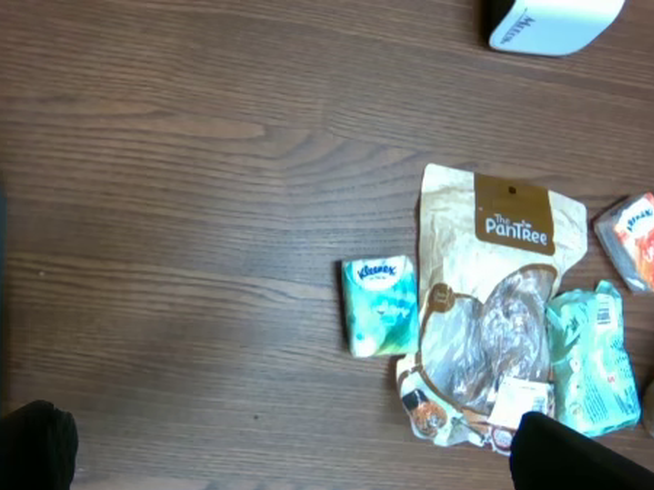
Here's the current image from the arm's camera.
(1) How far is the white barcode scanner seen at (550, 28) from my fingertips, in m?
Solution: Estimated at 0.42 m.
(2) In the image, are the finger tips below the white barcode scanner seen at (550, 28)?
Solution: Yes.
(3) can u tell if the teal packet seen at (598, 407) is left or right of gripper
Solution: Right!
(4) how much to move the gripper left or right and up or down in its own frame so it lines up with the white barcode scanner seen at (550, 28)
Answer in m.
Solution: Move 0.21 m to the right and 0.08 m up.
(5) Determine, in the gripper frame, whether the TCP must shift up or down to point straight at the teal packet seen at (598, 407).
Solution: For pointing at the teal packet seen at (598, 407), the required vertical shift in the gripper's own frame is down.
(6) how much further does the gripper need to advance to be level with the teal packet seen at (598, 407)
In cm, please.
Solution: 22 cm.
